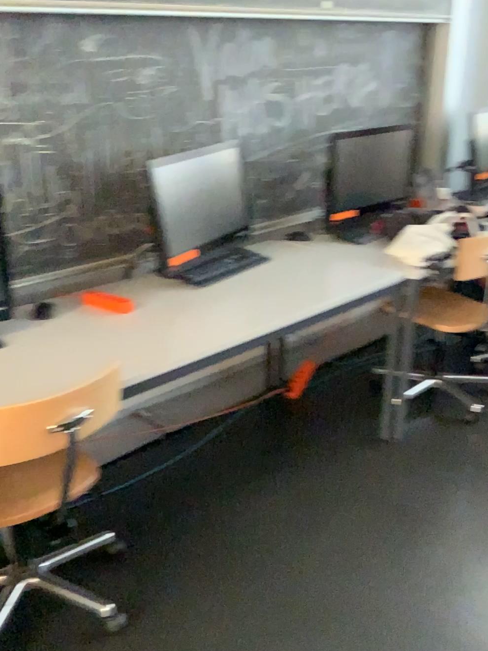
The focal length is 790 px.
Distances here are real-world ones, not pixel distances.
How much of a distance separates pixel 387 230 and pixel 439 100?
1.13 m

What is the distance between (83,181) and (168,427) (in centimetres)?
113

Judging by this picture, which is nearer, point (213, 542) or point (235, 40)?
point (213, 542)

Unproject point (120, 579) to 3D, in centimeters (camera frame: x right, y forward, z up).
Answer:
(-38, 241, -78)

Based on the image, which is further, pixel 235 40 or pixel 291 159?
pixel 291 159

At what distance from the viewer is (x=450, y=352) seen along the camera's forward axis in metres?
3.57

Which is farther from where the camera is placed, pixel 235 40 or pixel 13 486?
pixel 235 40

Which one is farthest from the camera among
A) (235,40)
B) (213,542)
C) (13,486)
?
(235,40)

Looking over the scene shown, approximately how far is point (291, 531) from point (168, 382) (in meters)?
0.80

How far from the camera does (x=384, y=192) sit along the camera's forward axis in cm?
357

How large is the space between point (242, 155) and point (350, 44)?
0.81 metres

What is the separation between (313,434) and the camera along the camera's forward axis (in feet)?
10.8

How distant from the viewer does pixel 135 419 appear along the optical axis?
11.0ft

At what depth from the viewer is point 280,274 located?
2963 millimetres

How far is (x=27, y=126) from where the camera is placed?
2.56 meters

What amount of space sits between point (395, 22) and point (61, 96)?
71.7 inches

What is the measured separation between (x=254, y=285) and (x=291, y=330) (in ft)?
1.10

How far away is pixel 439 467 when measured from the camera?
3052 millimetres

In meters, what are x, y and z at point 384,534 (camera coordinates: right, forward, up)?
(0.48, 2.65, -0.71)

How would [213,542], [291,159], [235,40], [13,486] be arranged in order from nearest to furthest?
[13,486]
[213,542]
[235,40]
[291,159]

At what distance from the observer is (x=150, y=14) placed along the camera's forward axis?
2676 millimetres

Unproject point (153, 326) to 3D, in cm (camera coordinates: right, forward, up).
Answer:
(-28, 245, 0)

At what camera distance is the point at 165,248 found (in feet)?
9.17
